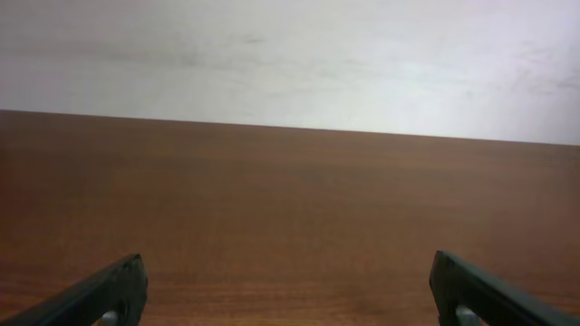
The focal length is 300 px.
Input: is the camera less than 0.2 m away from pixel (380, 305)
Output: No
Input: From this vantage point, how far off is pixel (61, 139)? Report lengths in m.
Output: Around 0.511 m
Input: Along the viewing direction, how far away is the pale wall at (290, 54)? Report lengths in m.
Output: Around 0.564 m
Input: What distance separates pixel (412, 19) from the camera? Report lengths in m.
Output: Around 0.541 m
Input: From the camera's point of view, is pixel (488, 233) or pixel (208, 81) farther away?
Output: Pixel (208, 81)
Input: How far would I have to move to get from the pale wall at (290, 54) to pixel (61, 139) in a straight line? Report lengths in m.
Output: Around 0.439 m
